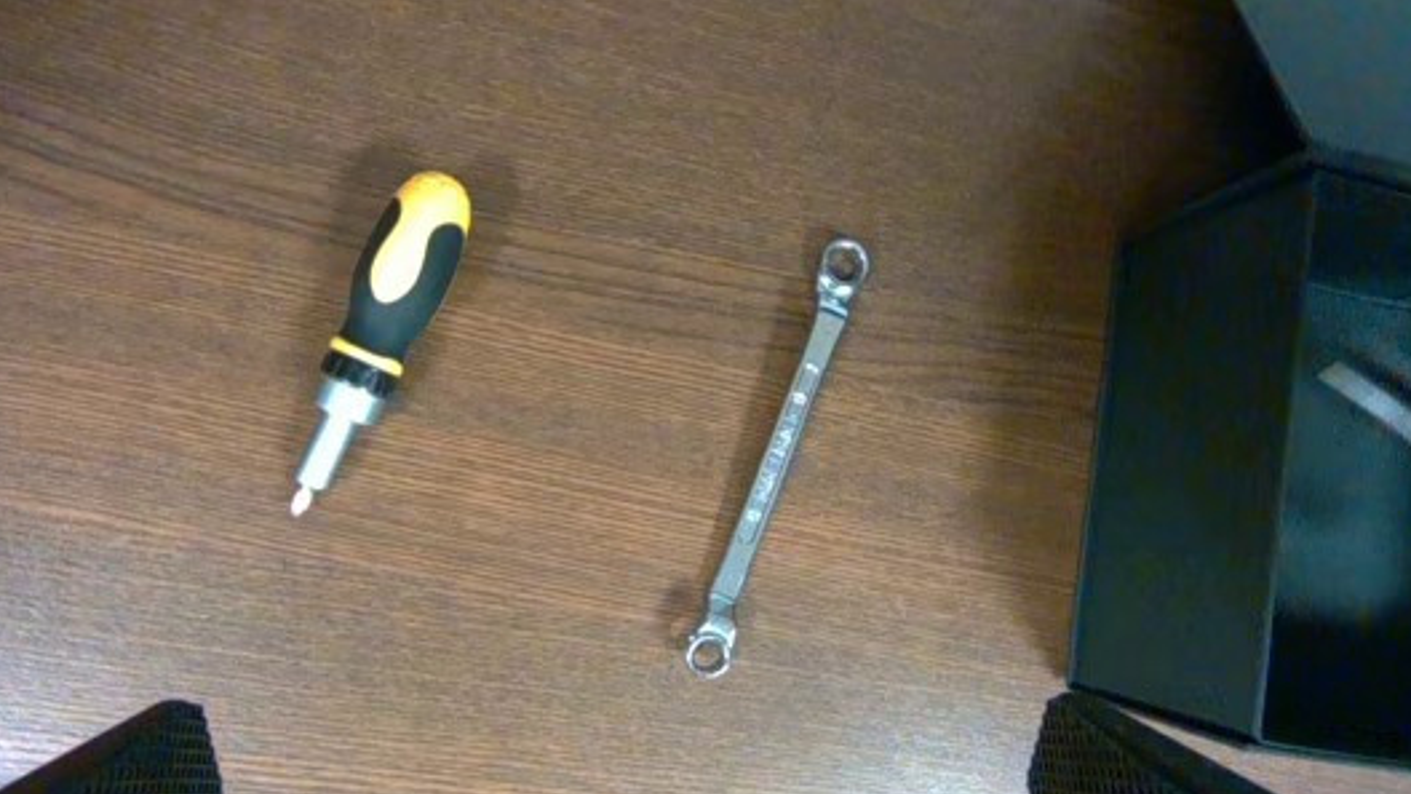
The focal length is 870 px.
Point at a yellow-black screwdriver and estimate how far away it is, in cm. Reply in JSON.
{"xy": [410, 257], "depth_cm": 27.2}
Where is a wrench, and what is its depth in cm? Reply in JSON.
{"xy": [845, 263], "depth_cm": 32.7}
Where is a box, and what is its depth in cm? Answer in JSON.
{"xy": [1211, 573], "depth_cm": 28.1}
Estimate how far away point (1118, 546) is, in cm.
32.2
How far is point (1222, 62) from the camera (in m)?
0.361
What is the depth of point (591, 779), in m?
0.301
